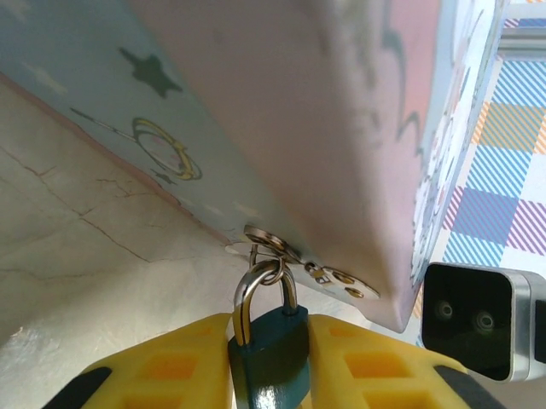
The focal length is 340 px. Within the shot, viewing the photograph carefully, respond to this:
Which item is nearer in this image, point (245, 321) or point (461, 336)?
point (245, 321)

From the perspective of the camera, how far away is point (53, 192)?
0.256 feet

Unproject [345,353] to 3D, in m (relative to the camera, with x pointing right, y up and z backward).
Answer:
(0.016, -0.031, -0.069)

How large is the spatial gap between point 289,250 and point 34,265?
62 millimetres

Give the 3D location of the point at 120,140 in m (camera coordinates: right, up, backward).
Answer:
(-0.032, 0.014, -0.073)

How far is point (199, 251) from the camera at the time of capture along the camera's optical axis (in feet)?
0.427

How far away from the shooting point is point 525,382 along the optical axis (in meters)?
0.129

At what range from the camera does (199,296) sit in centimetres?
13.8

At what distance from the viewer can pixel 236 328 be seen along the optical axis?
0.267 ft

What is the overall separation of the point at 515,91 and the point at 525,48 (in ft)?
0.258

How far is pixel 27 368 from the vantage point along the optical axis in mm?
84

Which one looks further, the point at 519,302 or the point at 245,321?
the point at 519,302

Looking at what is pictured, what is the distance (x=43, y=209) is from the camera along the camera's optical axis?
0.077 m

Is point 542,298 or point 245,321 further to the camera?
point 542,298

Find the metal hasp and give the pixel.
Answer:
(325, 274)

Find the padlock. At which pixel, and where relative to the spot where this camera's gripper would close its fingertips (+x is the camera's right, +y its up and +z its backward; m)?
(271,358), offset (0.000, -0.003, 0.010)

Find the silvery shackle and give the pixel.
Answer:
[256, 294]

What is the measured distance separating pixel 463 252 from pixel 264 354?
0.643 meters

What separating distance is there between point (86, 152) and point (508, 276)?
148 millimetres

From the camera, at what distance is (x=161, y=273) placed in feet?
0.380
